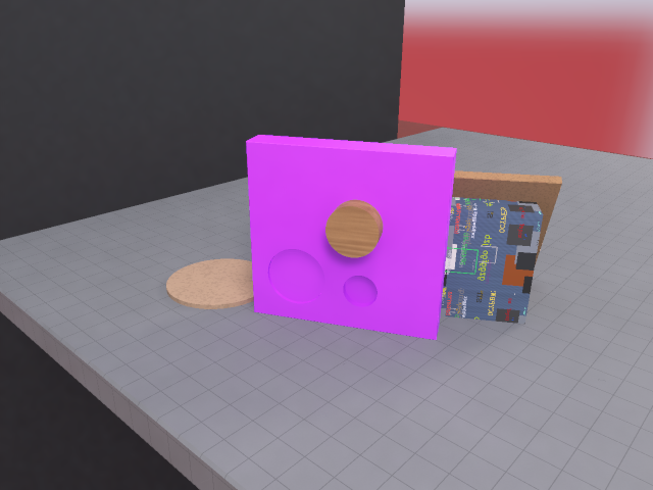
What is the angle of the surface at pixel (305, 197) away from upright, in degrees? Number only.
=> 0
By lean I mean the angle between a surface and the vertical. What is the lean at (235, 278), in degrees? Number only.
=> 90
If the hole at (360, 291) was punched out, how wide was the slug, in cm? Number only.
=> 2.7
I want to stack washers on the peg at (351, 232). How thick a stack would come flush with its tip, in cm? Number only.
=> 1.5
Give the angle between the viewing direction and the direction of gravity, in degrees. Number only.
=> 67
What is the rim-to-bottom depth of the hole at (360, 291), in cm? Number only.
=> 0.6
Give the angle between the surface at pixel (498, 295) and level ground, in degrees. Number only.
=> 90
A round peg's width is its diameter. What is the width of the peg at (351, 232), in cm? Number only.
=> 3.9
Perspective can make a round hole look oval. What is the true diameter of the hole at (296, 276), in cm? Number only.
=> 4.7
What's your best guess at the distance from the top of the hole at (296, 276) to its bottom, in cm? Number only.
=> 0.3
